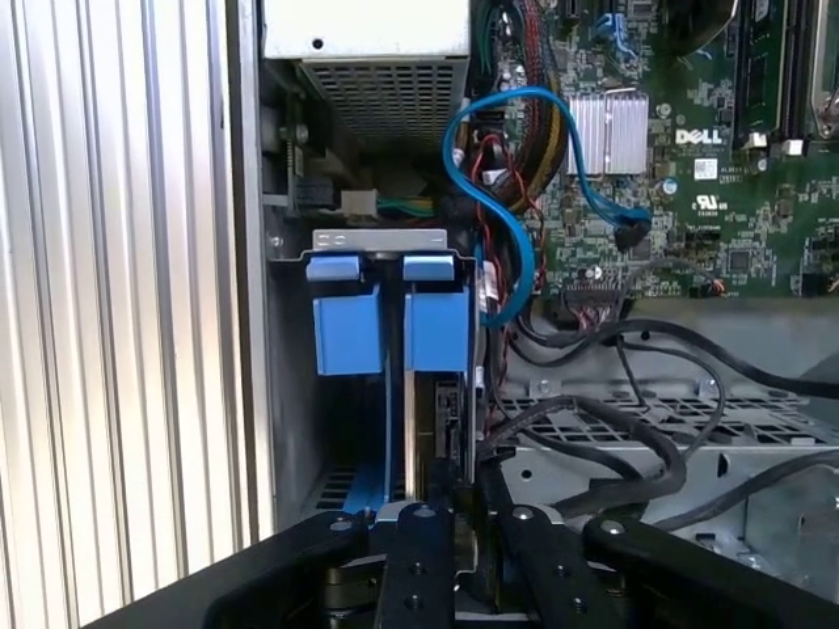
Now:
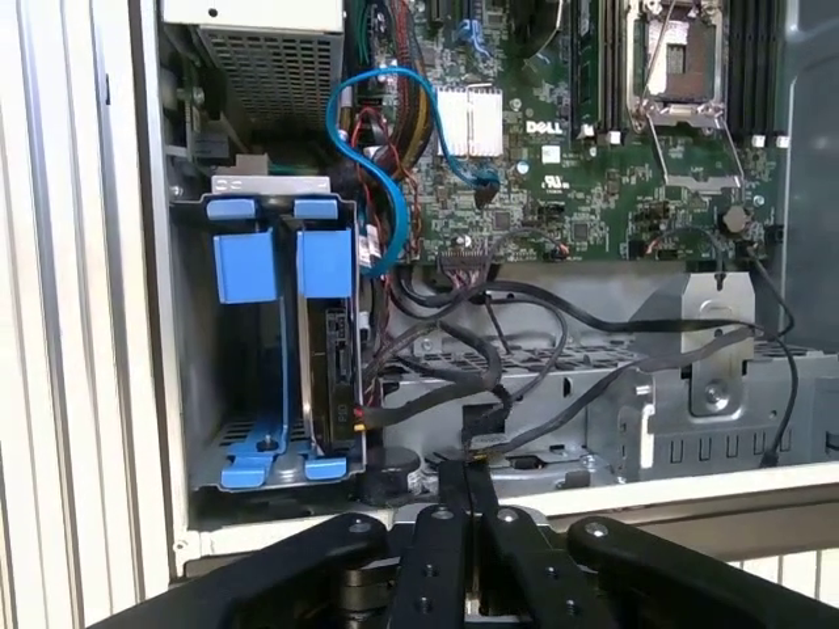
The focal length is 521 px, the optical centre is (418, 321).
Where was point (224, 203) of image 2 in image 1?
[326, 263]
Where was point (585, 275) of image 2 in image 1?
[741, 312]
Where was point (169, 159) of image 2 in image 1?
[268, 208]
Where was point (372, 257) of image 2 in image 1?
[489, 299]
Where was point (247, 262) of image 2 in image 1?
[349, 329]
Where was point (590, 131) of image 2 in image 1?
[762, 141]
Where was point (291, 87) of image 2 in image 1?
[405, 113]
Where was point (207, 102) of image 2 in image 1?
[312, 139]
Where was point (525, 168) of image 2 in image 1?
[672, 186]
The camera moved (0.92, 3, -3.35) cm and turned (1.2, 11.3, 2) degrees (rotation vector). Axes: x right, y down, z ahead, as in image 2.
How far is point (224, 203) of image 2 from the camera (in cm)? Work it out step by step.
Same point in image 1: (326, 263)
Lens distortion: small
Without the rotation = (326, 263) rotated by (-1.2, -11.3, -2) degrees = (213, 276)
Shift in y = 276 - 203 = 73 px
Pixels from centre = 276 - 321 = -45 px
Depth = (focal length * move down - pixels from centre * move ahead) / shift = (521 * 3 - (-45) * (-3.35)) / 73 = (1563 - 150.75) / 73 = 1412.25 / 73 = 19.3 cm
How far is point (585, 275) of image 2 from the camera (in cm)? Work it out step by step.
Same point in image 1: (741, 312)
Lens distortion: small
Without the rotation = (741, 312) rotated by (-1.2, -11.3, -2) degrees = (612, 315)
Shift in y = 315 - 275 = 40 px
Pixels from centre = 315 - 321 = -6 px
Depth = (focal length * move down - pixels from centre * move ahead) / shift = (521 * 3 - (-6) * (-3.35)) / 40 = (1563 - 20.1) / 40 = 1542.9 / 40 = 38.6 cm
